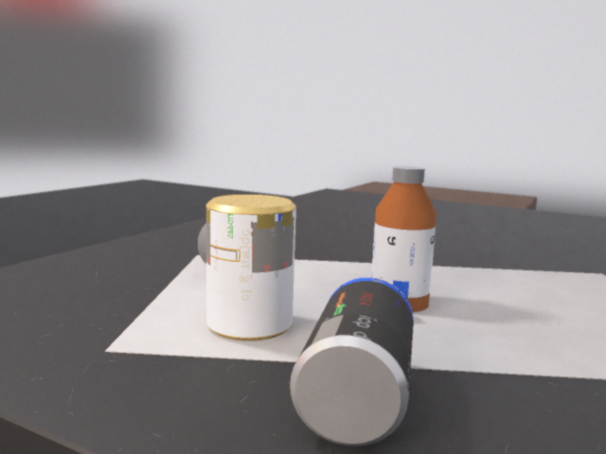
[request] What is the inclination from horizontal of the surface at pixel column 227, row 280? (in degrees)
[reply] 90
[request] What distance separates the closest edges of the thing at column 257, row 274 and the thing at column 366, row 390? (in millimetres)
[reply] 46
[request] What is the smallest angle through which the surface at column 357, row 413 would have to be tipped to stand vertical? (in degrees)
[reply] 0
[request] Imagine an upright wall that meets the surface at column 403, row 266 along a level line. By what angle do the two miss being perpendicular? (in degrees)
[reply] 90
